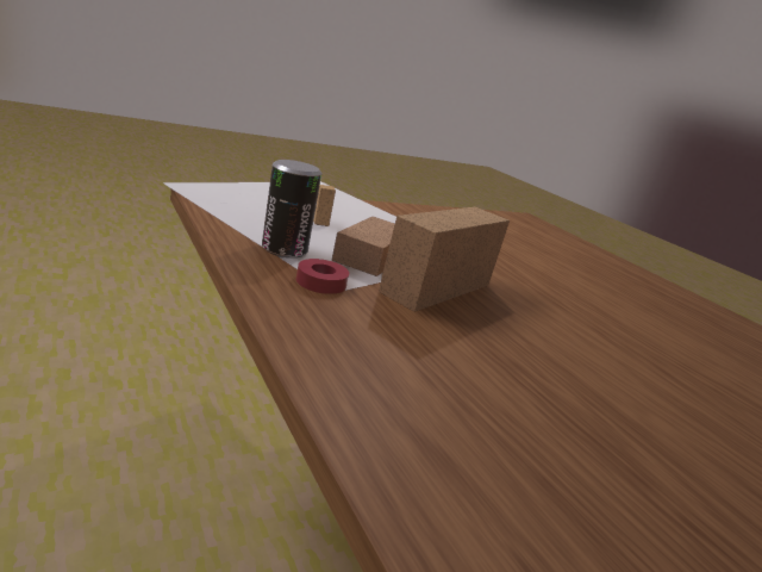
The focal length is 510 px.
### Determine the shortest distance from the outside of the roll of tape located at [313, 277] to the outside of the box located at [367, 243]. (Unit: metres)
0.047 m

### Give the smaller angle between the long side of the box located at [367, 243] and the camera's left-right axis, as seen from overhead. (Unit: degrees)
68 deg

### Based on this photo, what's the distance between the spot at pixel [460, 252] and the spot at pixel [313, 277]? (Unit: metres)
0.192 m

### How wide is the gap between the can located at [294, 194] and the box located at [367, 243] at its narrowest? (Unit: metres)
0.035 m

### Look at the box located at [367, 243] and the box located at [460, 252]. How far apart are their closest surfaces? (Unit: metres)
0.034 m

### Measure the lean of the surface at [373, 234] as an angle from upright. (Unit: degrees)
90 deg

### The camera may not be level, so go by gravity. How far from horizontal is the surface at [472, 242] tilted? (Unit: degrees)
90 deg

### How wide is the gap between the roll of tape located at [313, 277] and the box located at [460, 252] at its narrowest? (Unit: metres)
0.042 m

